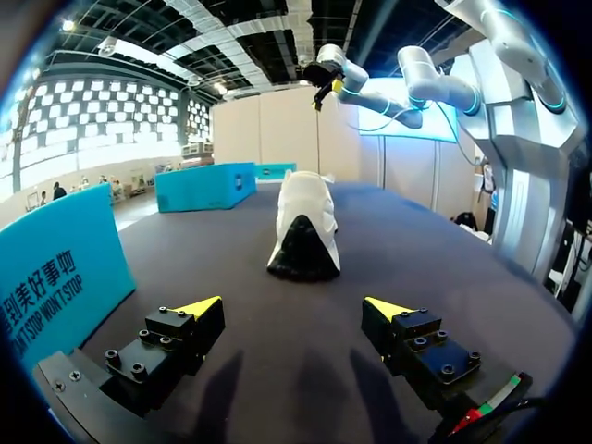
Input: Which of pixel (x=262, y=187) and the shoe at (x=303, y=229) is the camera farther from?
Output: pixel (x=262, y=187)
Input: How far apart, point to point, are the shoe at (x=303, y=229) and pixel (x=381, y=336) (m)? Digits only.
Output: 0.141
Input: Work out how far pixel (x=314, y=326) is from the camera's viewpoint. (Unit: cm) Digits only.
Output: 15.8
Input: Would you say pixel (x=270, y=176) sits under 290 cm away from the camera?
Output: Yes
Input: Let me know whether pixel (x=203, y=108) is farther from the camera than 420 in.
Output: No
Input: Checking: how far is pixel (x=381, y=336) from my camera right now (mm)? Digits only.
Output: 71
